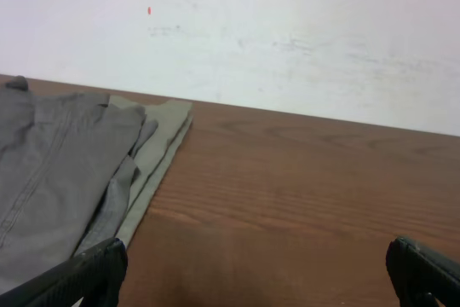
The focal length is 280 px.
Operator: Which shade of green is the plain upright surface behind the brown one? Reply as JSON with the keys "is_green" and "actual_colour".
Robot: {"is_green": false, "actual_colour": "white"}
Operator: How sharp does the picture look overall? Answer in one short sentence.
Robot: The picture looks somewhat soft and lacks fine detail.
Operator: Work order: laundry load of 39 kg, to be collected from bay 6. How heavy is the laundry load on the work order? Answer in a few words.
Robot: It is 39 kg.
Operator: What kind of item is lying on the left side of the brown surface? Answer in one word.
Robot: Cloth
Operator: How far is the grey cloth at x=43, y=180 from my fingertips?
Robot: 31.2 cm
